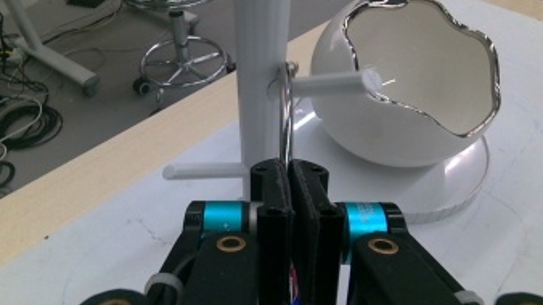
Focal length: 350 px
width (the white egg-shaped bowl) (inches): 4.9
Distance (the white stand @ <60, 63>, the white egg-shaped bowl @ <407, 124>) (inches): 63.2
